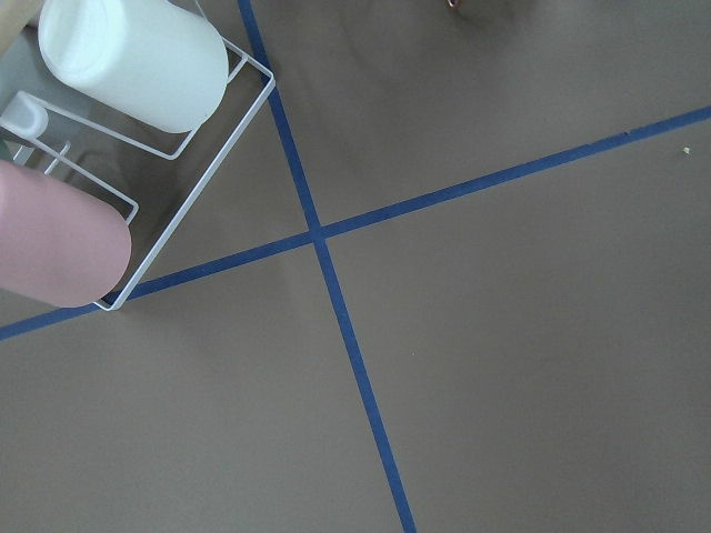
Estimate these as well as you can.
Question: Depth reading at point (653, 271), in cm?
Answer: 42.2 centimeters

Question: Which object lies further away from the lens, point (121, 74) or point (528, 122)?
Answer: Point (528, 122)

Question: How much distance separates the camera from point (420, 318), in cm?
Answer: 41.9 centimeters

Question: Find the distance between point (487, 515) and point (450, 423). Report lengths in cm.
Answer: 8.0 centimeters

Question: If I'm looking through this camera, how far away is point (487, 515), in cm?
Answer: 41.8 centimeters

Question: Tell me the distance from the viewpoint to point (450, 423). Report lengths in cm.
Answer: 41.9 centimeters

